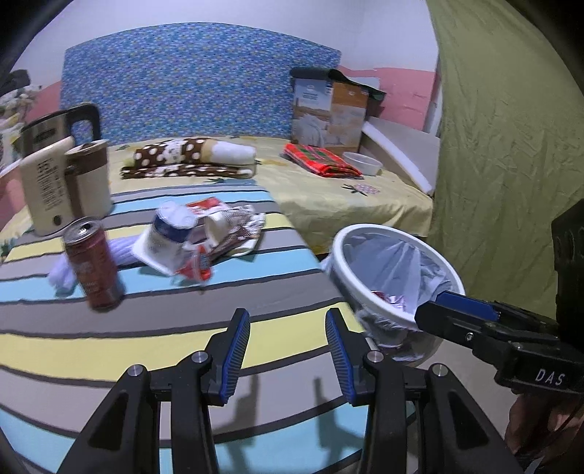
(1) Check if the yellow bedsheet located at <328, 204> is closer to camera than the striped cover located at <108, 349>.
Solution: No.
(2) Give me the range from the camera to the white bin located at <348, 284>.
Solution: Approximately 0.274 m.
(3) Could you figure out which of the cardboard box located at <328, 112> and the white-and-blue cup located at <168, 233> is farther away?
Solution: The cardboard box.
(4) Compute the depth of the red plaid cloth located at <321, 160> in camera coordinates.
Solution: Approximately 0.932 m.
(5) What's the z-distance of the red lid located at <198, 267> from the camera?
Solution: Approximately 0.231 m.
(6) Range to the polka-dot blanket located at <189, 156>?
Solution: Approximately 0.673 m.
